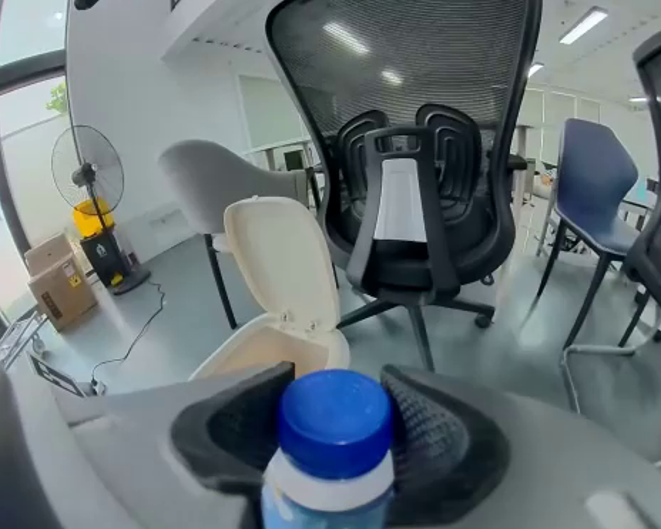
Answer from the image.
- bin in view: Yes
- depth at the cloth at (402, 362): Cloth not visible
